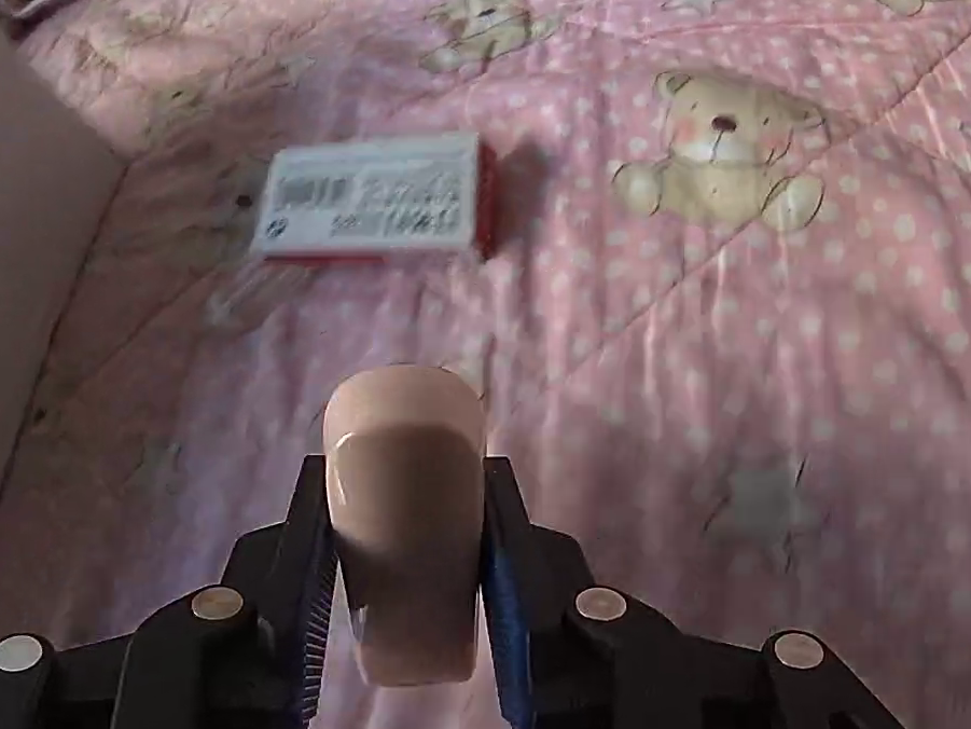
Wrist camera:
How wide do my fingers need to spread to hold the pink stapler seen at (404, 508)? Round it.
2 cm
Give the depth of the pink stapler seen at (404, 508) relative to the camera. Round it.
10 cm
